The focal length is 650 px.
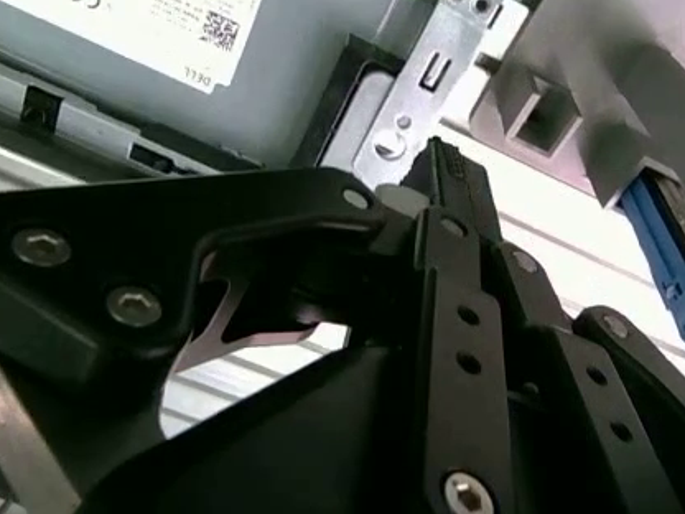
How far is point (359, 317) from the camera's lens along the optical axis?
113mm

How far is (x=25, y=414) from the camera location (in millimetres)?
73

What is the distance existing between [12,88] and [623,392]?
0.636 feet

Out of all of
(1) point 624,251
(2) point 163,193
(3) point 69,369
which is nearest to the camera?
(3) point 69,369

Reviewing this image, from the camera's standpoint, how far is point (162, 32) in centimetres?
19.8

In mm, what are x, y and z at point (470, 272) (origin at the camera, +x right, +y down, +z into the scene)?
(21, 3, 108)

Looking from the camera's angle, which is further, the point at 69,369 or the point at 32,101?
the point at 32,101

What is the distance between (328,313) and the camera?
0.11 meters

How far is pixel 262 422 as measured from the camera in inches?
2.89

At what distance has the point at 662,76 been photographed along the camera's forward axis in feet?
0.99

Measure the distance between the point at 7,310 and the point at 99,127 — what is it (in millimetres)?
147

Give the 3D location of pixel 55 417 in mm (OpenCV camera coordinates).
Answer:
(-31, 17, 74)

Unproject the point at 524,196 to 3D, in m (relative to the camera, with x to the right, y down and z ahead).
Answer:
(0.112, -0.037, 0.392)

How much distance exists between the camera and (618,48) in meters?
0.33

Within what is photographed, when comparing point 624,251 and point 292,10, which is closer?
point 292,10

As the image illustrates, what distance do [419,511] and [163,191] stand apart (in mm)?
59

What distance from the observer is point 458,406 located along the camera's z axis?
75 mm

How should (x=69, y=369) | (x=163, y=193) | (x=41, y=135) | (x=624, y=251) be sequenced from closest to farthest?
(x=69, y=369) → (x=163, y=193) → (x=41, y=135) → (x=624, y=251)

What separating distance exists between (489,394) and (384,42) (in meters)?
0.14

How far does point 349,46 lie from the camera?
0.18 m

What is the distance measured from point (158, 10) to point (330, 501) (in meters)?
0.17

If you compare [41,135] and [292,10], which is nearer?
[292,10]

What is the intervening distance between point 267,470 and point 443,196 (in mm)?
81
